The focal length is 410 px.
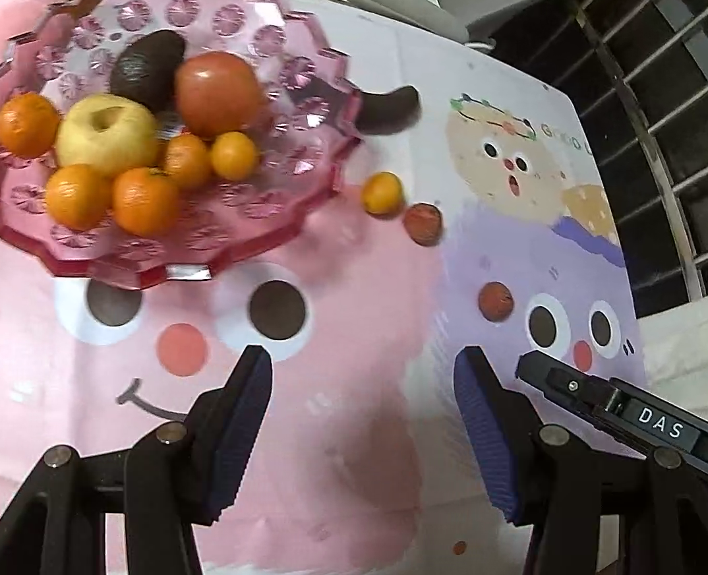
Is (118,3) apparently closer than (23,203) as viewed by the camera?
No

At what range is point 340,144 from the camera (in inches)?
9.90

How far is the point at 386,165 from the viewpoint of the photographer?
346 mm

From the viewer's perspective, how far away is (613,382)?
0.494 ft

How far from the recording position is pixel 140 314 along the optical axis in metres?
0.239

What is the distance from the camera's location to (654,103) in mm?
497

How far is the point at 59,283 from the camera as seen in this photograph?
221 millimetres

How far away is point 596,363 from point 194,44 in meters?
0.503

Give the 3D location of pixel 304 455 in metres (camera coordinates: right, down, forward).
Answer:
(-0.032, 0.112, 0.252)

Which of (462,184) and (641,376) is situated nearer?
(462,184)

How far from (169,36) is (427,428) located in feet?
1.178

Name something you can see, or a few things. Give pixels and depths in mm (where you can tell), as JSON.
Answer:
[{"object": "scalloped pink glass bowl", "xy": [295, 215]}, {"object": "table", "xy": [334, 440], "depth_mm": 262}]

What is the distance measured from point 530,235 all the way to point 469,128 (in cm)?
13.3

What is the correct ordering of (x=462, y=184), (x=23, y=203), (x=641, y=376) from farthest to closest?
(x=641, y=376) → (x=462, y=184) → (x=23, y=203)

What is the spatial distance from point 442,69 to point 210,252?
0.372 meters

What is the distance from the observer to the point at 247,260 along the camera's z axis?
0.277 m

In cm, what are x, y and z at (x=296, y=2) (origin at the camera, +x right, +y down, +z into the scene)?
(-6.7, -32.1, 37.7)

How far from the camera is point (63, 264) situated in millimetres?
166
